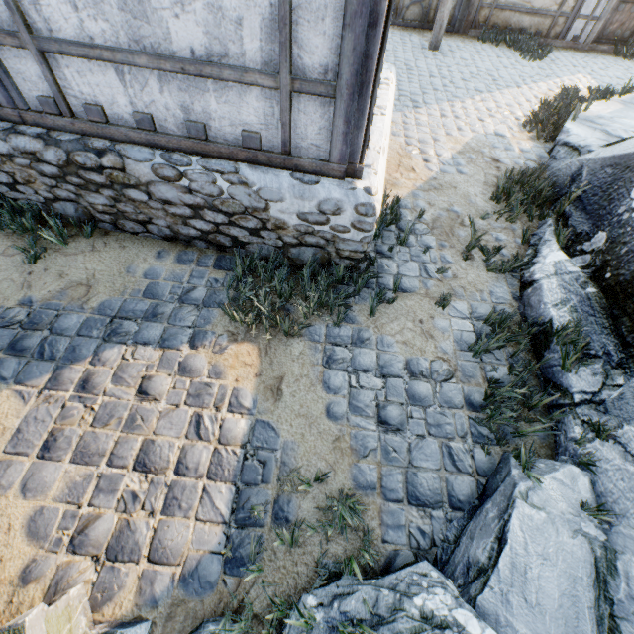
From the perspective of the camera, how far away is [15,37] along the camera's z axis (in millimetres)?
2391

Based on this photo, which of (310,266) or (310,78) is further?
(310,266)

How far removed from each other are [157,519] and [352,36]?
3.41 meters

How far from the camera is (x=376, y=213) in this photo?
2.86m

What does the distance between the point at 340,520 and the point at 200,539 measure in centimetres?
93

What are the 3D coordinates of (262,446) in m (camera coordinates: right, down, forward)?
(-0.42, 0.99, 2.44)

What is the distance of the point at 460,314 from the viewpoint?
331 cm

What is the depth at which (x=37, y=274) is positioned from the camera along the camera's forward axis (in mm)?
3223

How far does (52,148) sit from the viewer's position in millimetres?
2938

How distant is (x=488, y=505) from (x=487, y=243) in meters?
3.04

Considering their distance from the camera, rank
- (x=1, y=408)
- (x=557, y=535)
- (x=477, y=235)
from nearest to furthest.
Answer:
(x=557, y=535) → (x=1, y=408) → (x=477, y=235)

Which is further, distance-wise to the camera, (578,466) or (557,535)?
(578,466)

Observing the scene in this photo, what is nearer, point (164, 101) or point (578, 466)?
point (578, 466)

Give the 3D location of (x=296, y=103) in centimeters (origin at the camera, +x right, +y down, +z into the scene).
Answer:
(-16, -163, 243)

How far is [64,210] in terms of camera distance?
3537mm

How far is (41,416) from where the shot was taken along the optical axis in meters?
2.45

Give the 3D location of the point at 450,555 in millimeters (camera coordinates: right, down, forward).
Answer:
(879, 1572, 2092)

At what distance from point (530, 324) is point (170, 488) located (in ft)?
11.6

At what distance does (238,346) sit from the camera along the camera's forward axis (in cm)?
292

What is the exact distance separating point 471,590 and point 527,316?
8.25 ft

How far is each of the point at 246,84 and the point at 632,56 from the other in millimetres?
13201

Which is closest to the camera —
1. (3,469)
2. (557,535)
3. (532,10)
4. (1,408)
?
(557,535)

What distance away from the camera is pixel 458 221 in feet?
13.8
